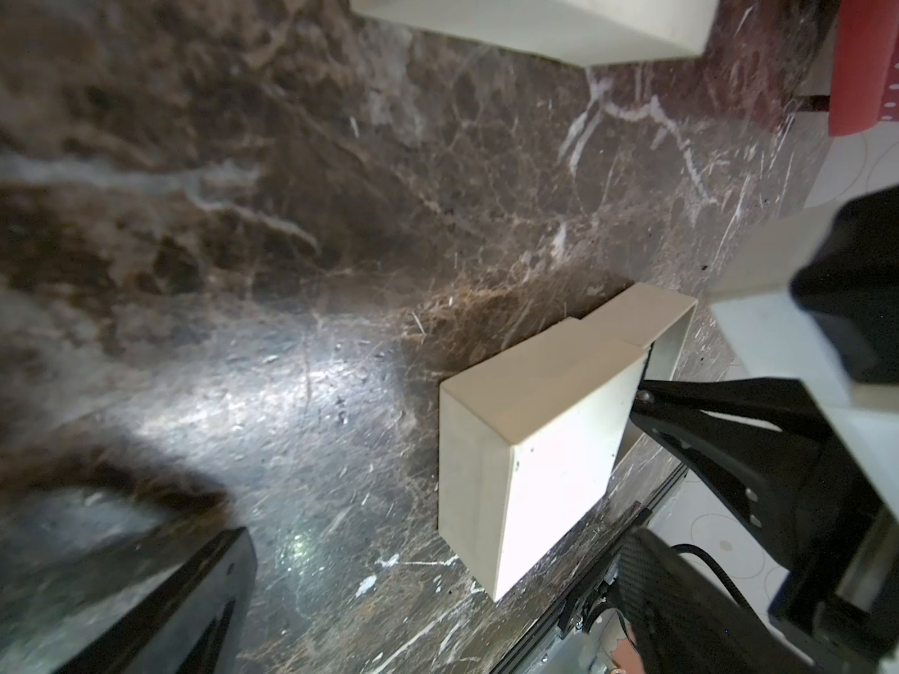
From the tips of the fingers, how far forward along the approach axis is the box located at (529, 455)?
2.7 cm
lateral delta fingertips to the box located at (529, 455)
Right 3.0 cm
In the tool frame, what's the up-or-down component of the offset to the box located at (529, 455) from the tool axis?
Up 0.4 cm
